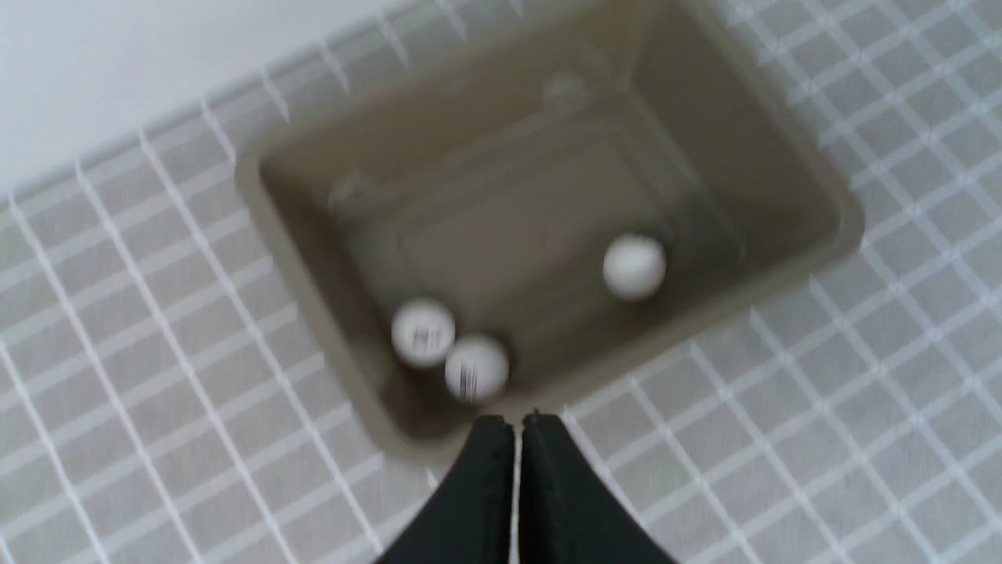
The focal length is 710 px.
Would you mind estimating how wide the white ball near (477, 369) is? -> For the white ball near (477, 369), the width is 1.6 inches.
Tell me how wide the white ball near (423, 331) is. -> The white ball near (423, 331) has a width of 1.6 inches.
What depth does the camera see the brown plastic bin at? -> Seen from the camera, the brown plastic bin lies at a depth of 19.2 inches.
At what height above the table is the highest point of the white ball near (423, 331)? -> The top of the white ball near (423, 331) is 0.8 inches above the table.
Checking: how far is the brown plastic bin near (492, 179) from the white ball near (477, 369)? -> The brown plastic bin near (492, 179) and the white ball near (477, 369) are 5.4 inches apart.
